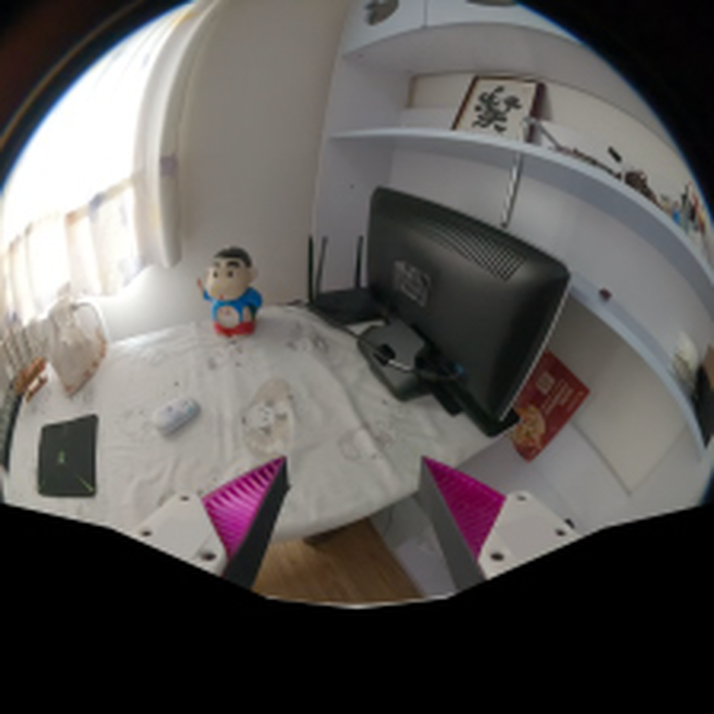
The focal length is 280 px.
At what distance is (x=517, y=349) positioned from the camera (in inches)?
15.27

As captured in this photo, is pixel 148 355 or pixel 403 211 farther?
pixel 148 355

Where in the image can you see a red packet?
[549,400]

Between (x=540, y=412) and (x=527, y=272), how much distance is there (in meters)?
0.513

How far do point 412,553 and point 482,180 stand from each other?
54.55 inches

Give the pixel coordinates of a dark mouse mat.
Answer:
[71,454]

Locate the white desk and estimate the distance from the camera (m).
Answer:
[352, 447], 0.493 m

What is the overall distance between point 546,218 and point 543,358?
362 millimetres

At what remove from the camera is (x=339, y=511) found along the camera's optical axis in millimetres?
394

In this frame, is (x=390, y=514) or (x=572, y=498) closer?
(x=572, y=498)

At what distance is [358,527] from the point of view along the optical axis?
3.793 ft

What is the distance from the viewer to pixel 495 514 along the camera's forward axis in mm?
85

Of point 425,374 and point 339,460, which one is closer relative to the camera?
point 339,460

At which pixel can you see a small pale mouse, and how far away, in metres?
(176,415), 0.439 metres

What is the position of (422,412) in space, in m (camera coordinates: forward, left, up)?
(0.588, -0.141, -0.124)

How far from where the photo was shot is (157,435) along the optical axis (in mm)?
414

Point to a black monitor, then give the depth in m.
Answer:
[463, 294], 0.438 m

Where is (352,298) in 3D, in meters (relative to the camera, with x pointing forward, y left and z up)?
(0.859, 0.016, 0.180)

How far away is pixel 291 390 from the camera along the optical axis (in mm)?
575

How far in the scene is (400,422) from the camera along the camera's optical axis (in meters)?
0.557

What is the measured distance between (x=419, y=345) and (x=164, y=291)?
2.857ft

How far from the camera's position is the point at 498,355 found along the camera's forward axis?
42.3 centimetres
